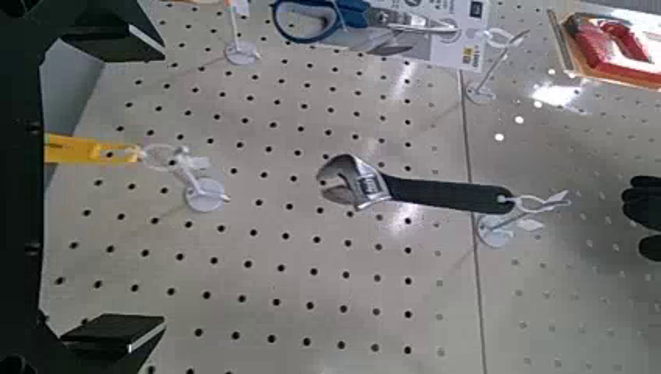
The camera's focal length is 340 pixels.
Q1. Roughly how far is the wrench at (413, 189) from the spot at (452, 167) in the actual scene, in cm? Answer "n/a" if you can't see it.
A1. Straight-line distance, the wrench at (413, 189) to the spot at (452, 167): 13.7 centimeters.

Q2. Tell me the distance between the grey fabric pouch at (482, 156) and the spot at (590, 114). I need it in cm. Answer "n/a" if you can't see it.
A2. n/a

Q3. Could you work out the distance between the spot at (184, 256) and the spot at (186, 357), in cm?
A3. The spot at (184, 256) and the spot at (186, 357) sit about 8.0 centimeters from each other.

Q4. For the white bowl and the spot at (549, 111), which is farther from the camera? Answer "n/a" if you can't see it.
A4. n/a

